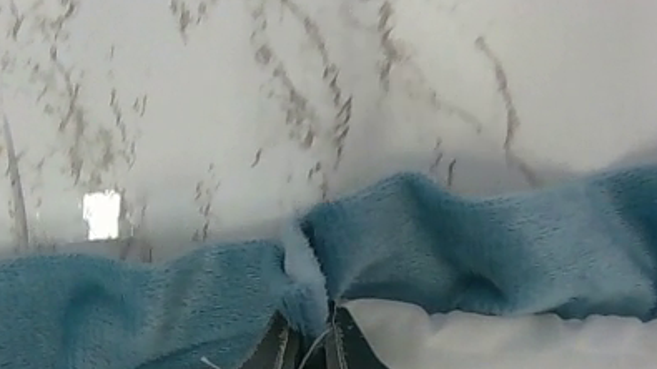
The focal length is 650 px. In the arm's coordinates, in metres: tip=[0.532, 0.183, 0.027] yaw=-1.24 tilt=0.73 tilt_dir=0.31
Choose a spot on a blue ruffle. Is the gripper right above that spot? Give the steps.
Blue ruffle: pixel (571, 248)
Going straight down, the gripper lands at: (311, 321)
Offset right in the picture ≈ 0.058 m
Offset up in the picture ≈ 0.017 m
Picture right, in the arm's axes = (cos(yaw), sin(yaw)) = (cos(-1.24), sin(-1.24)) = (0.325, -0.946)
Picture up, in the arm's axes = (-sin(yaw), cos(yaw)) = (0.946, 0.325)
Move = offset right · picture right + offset up · picture up = 0.058 · (0.325, -0.946) + 0.017 · (0.946, 0.325) = (0.035, -0.049) m
Target = tip + move = (0.532, 0.183) + (0.035, -0.049) = (0.567, 0.134) m
Length of the move = √(0.035² + (-0.049)²) = 0.060 m
Lined up (within 0.02 m)? 0.060 ≥ 0.02, so no
